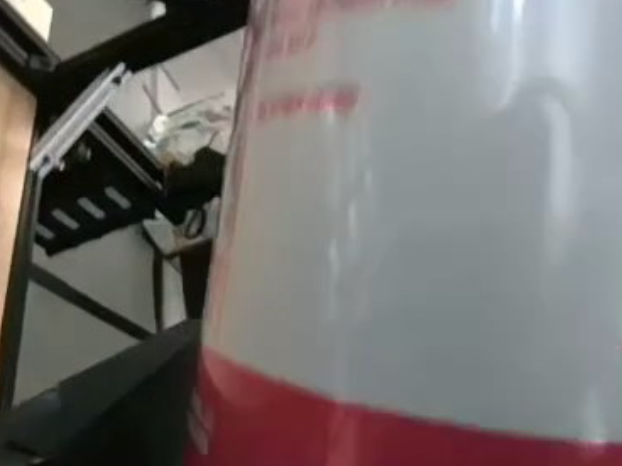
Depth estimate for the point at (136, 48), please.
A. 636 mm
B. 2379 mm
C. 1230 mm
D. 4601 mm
A
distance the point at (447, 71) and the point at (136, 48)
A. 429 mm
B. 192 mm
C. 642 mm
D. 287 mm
C
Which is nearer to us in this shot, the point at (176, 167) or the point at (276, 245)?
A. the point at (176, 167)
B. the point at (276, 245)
B
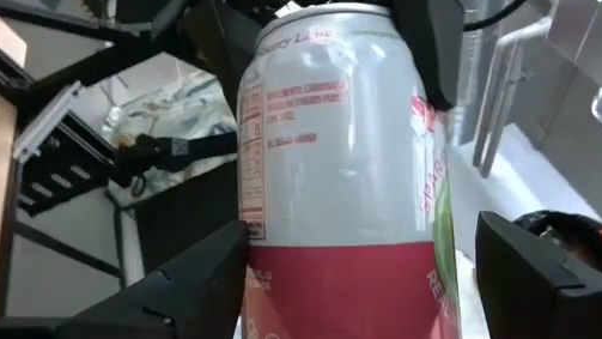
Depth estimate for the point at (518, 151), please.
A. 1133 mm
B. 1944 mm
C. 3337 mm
C
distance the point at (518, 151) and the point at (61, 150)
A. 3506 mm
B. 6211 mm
A
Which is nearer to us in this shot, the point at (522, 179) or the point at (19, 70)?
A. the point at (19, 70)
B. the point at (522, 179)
A
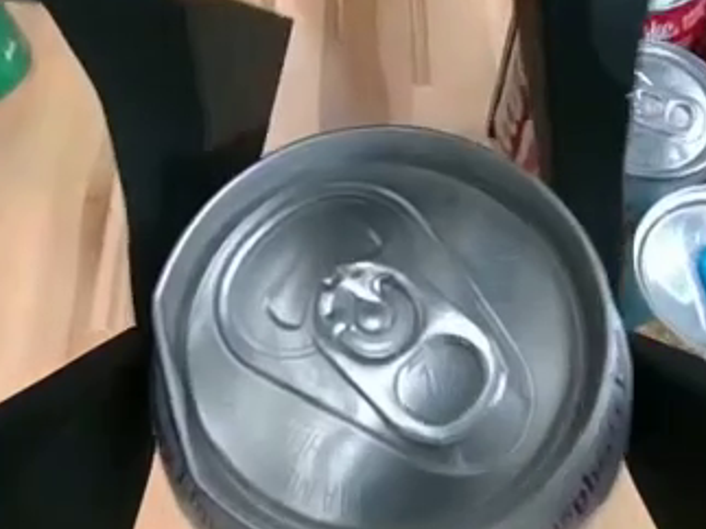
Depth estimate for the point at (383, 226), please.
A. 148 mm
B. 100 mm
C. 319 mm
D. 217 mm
B
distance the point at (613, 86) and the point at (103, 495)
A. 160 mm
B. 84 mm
B
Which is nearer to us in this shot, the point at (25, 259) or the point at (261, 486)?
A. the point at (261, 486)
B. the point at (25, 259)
A
